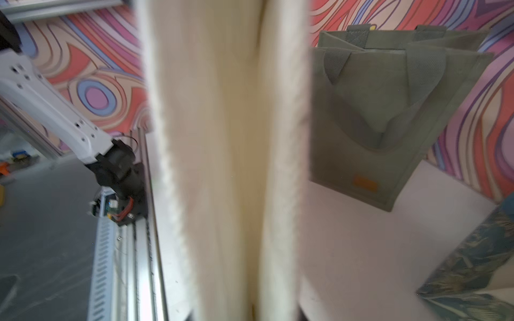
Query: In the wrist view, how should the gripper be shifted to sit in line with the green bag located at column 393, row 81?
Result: Right: 23.5 centimetres, up: 6.4 centimetres.
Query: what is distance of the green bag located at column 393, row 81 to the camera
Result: 29.4 centimetres.
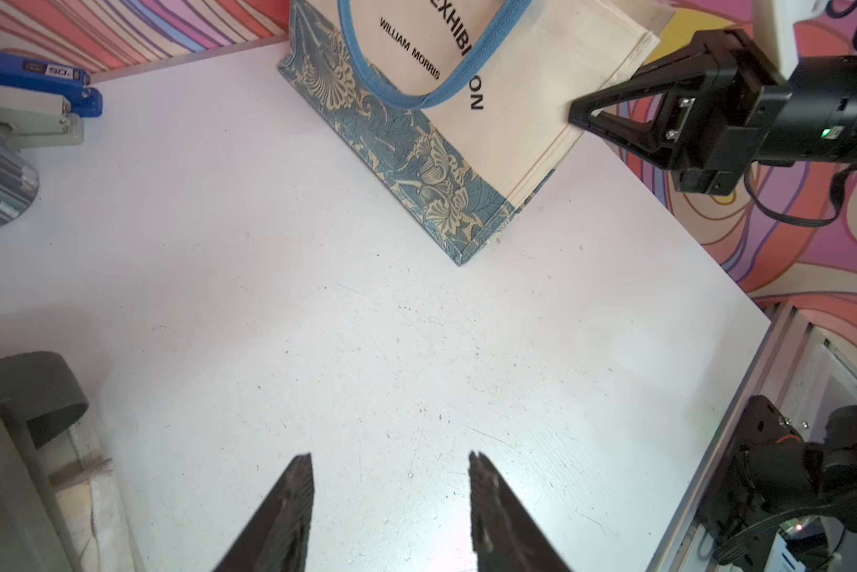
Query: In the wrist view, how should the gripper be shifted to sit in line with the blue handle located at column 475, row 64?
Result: Right: 6.9 centimetres, up: 10.2 centimetres.
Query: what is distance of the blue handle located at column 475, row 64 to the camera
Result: 27.9 centimetres.
